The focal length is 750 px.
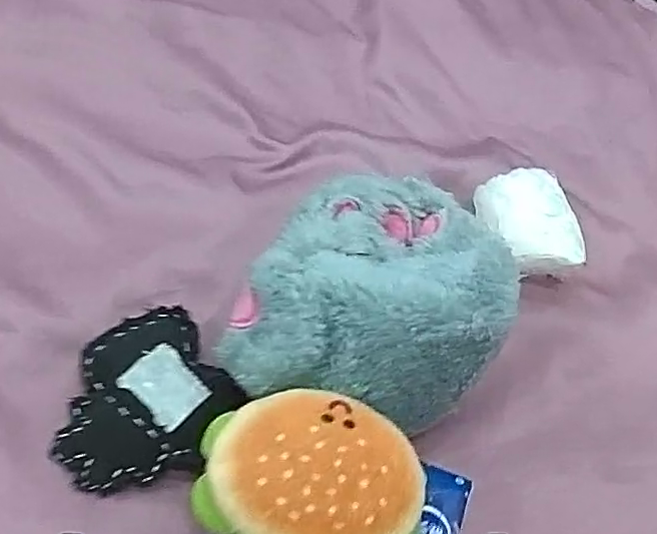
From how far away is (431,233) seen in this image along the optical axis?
0.245m

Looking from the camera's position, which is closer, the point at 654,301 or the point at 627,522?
the point at 627,522

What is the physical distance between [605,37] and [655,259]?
15.9 cm

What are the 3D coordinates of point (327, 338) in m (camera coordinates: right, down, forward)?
(0.000, 0.020, 0.215)

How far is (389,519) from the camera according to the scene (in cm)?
18.9

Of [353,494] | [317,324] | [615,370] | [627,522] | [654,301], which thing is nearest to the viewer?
[353,494]

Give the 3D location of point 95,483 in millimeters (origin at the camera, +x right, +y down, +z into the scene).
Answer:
(-73, 67, 219)

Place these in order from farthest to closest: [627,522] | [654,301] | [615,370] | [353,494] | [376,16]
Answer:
[376,16] → [654,301] → [615,370] → [627,522] → [353,494]

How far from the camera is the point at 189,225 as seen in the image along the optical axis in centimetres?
28.4

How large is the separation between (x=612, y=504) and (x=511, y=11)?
28.1cm

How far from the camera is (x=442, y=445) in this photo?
0.260 m

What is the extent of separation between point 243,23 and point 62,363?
19.1cm

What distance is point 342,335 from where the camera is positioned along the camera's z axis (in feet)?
0.708

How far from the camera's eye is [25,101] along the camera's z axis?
0.961 feet

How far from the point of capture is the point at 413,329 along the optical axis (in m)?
0.218

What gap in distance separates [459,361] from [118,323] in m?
0.118

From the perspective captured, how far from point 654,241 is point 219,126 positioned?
0.705 feet

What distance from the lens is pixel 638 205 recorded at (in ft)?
1.171

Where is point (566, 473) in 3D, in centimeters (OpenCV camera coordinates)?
(9.1, 7.6, 26.4)

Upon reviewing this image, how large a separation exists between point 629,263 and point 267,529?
0.751 ft

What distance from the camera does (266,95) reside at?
328 mm

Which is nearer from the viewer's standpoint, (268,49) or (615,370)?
(615,370)
